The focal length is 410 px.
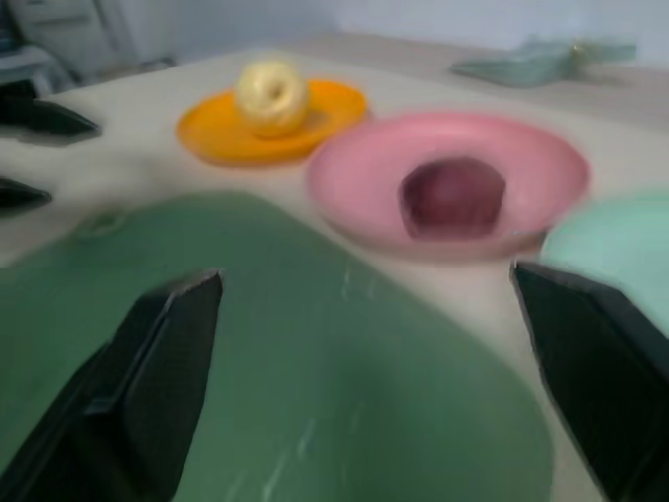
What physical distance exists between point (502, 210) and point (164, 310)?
24.3 centimetres

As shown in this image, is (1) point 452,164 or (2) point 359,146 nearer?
(1) point 452,164

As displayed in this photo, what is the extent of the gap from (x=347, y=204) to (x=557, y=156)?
0.150 metres

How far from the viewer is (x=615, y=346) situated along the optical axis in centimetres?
6.5

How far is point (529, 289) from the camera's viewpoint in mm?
92

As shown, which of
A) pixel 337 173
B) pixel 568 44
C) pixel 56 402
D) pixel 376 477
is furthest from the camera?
pixel 568 44

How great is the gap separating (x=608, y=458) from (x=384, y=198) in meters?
0.244

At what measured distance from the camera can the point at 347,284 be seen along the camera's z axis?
0.234 metres

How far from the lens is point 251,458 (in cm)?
16.1

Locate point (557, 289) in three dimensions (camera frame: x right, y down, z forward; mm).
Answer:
(45, 8, 81)

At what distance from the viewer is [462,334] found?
0.198 meters

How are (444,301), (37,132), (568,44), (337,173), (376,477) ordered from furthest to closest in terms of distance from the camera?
(568,44) > (337,173) > (37,132) > (444,301) > (376,477)

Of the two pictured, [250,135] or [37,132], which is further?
[250,135]

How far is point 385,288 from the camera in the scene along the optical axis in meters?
0.229

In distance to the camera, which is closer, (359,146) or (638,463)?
(638,463)

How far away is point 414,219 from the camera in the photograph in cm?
25.1

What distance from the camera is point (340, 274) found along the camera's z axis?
0.793 ft

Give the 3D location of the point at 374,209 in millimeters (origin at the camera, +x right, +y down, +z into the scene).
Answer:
(31, -28, 290)

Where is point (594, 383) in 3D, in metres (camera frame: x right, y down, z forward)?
(0.045, 0.023, 0.070)

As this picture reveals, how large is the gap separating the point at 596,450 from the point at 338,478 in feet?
0.345

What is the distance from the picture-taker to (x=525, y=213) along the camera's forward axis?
0.841ft

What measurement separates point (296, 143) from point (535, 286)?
334 millimetres

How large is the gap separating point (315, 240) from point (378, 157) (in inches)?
4.63
